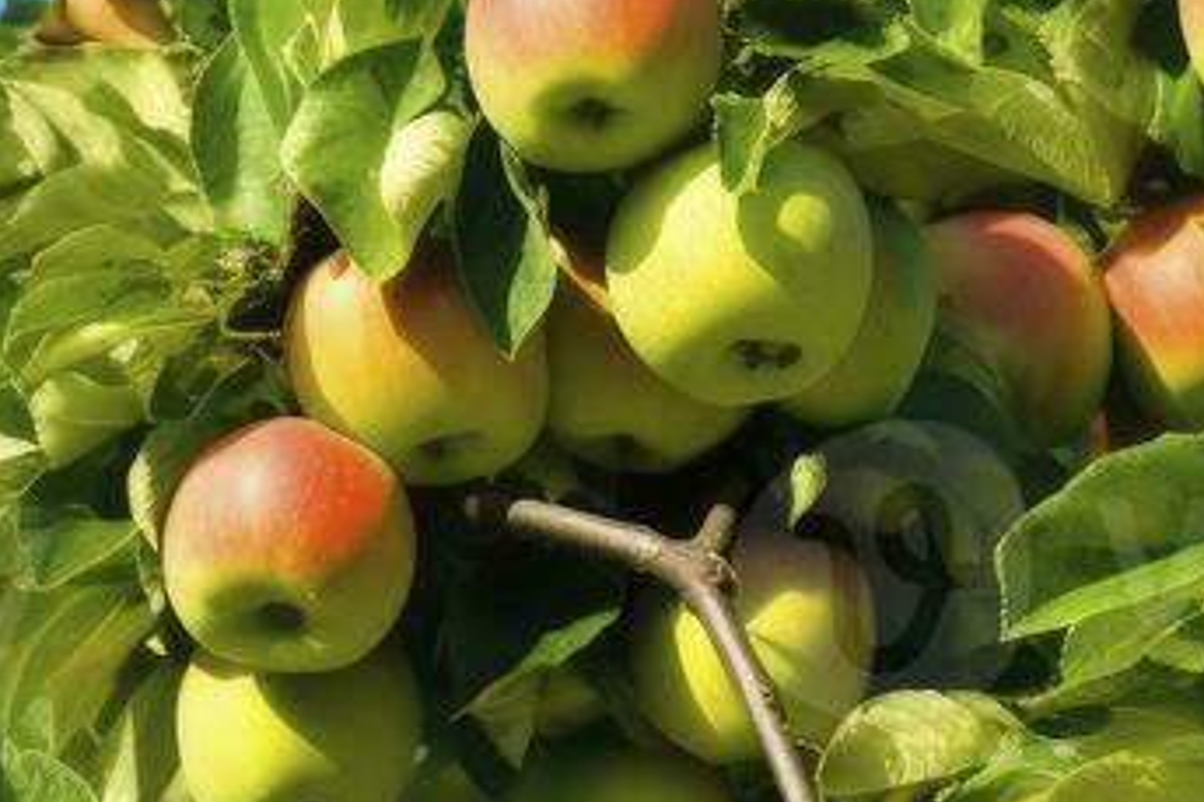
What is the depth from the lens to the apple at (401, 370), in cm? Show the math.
Edges: (296, 291), (532, 448)
Actual size across the view ≈ 26.4 cm
Size in pixels = √((532 − 296)² + (448 − 291)²) = 283 px
Focal length ≈ 4210 px
Depth = focal length × actual size / size in pixels = 4210 × 26.4 / 283 = 392.7 cm
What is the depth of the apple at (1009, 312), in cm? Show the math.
Edges: (1004, 209), (1055, 444)
Actual size across the view ≈ 24.5 cm
Size in pixels = √((1055 − 1004)² + (444 − 209)²) = 240 px
Depth = focal length × actual size / size in pixels = 4210 × 24.5 / 240 = 429.8 cm
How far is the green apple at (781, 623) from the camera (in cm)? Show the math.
Edges: (632, 647), (876, 647)
Actual size across the view ≈ 23.2 cm
Size in pixels = 876 − 632 = 244 px
Depth = focal length × actual size / size in pixels = 4210 × 23.2 / 244 = 400.3 cm
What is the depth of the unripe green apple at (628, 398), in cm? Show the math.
Edges: (560, 267), (736, 435)
Actual size across the view ≈ 23.3 cm
Size in pixels = √((736 − 560)² + (435 − 267)²) = 243 px
Depth = focal length × actual size / size in pixels = 4210 × 23.3 / 243 = 403.7 cm
